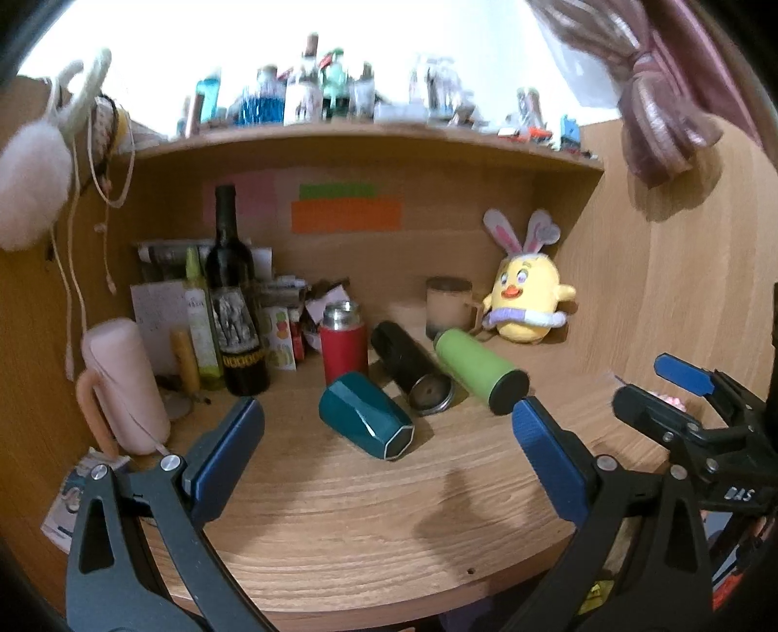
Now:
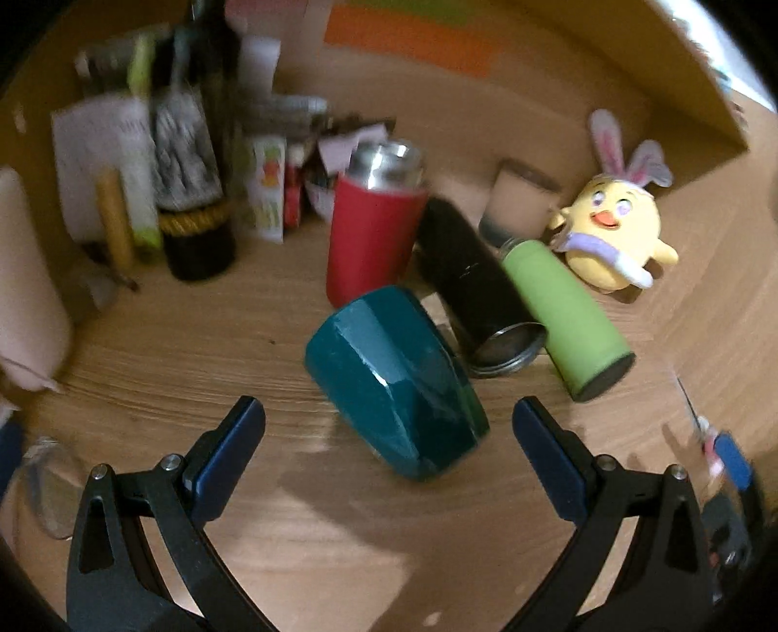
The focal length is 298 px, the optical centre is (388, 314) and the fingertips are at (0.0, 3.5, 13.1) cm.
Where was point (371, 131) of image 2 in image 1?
[335, 291]
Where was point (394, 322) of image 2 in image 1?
[354, 386]
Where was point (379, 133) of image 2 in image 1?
[339, 292]
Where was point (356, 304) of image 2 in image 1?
[336, 383]
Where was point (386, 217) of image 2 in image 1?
[348, 342]
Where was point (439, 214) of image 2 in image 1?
[388, 332]
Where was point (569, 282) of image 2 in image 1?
[473, 343]
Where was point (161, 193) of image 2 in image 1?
[224, 344]
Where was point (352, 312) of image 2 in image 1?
[336, 386]
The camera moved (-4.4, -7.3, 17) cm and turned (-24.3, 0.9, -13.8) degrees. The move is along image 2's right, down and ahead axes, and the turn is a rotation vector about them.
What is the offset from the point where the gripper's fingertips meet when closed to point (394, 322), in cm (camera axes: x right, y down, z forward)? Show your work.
Match in image 1: (354, 386)
Lens distortion: small
With the camera's turn undone = (354, 386) rotated by (24.3, -0.9, 13.8) degrees = (349, 248)
Parallax in y = 248 - 322 = -74 px
Pixels from centre = 248 - 314 = -66 px
Depth = (focal length * move down - pixels from centre * move ahead) / parallax = (298 * (-7.3) - (-66) * 17) / (-74) = (-2175.4 - (-1122)) / (-74) = -1053.4 / (-74) = 14.2 cm
Right of the camera = (x - centre x) * depth / focal length = (394 - 388) * 14.2 / 298 = 0.3 cm
Down from the camera = (y - centre y) * depth / focal length = (322 - 314) * 14.2 / 298 = 0.4 cm
Offset = (right, down, depth) - fingertips = (0.3, 0.4, 14.2) - (0.0, 3.5, 13.1) = (0.3, -3.1, 1.1) cm
Between the fingers? no
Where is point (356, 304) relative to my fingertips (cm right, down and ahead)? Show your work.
Match in image 1: (336, 383)
Lens distortion: small
With the camera's turn undone = (336, 383) rotated by (24.3, -0.9, 13.8) degrees = (331, 241)
Parallax in y = 241 - 304 = -63 px
Pixels from centre = 241 - 314 = -73 px
Depth = (focal length * move down - pixels from centre * move ahead) / parallax = (298 * (-7.3) - (-73) * 17) / (-63) = (-2175.4 - (-1241)) / (-63) = -934.4 / (-63) = 14.8 cm
Right of the camera = (x - centre x) * depth / focal length = (356 - 388) * 14.8 / 298 = -1.6 cm
Down from the camera = (y - centre y) * depth / focal length = (304 - 314) * 14.8 / 298 = -0.5 cm
Offset = (right, down, depth) - fingertips = (-1.6, -0.5, 14.8) - (0.0, 3.5, 13.1) = (-1.6, -4.0, 1.7) cm
Between the fingers? no
